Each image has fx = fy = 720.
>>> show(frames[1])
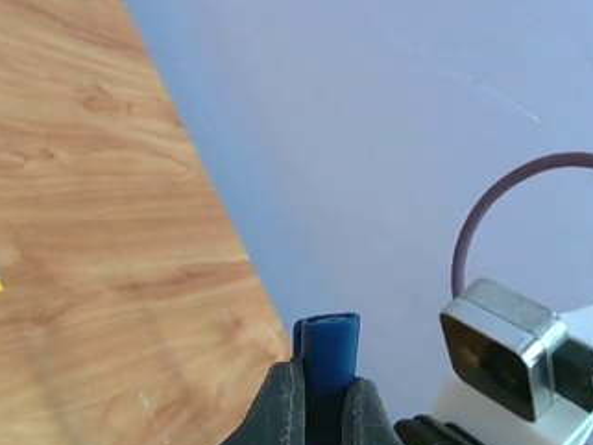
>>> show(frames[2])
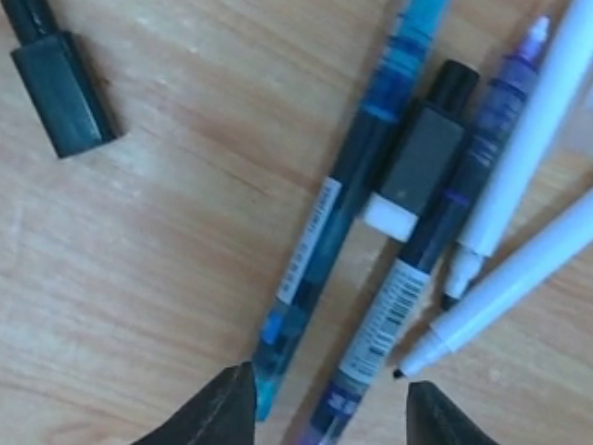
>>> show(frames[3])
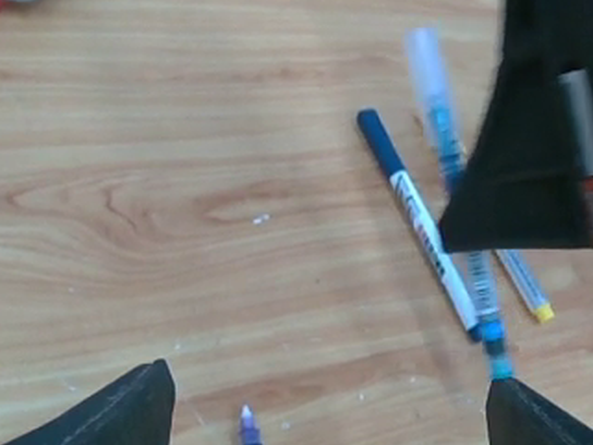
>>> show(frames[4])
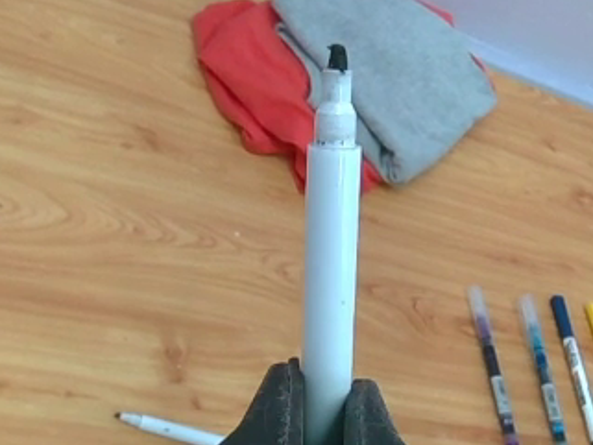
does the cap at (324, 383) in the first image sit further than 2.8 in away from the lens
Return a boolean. true
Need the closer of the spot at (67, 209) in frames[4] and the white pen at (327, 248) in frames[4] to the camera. the white pen at (327, 248) in frames[4]
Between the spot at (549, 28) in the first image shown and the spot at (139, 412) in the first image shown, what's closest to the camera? the spot at (139, 412) in the first image shown
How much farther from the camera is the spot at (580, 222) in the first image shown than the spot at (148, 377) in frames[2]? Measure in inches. 21.4 in
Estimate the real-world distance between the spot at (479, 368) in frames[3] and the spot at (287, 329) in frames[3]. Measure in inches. ~3.9 in
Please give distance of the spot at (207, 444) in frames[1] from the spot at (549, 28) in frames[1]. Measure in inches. ~20.5 in
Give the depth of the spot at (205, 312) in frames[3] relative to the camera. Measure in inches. ~12.4 in
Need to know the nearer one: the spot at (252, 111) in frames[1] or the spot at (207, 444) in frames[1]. the spot at (207, 444) in frames[1]
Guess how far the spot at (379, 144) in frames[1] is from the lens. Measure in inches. ~30.9 in
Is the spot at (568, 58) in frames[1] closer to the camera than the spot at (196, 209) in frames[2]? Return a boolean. false
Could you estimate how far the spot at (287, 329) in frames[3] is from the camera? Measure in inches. ~12.8 in
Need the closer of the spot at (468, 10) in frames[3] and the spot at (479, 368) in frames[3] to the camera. the spot at (479, 368) in frames[3]
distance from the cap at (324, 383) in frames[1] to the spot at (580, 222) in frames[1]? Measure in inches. ~25.4 in
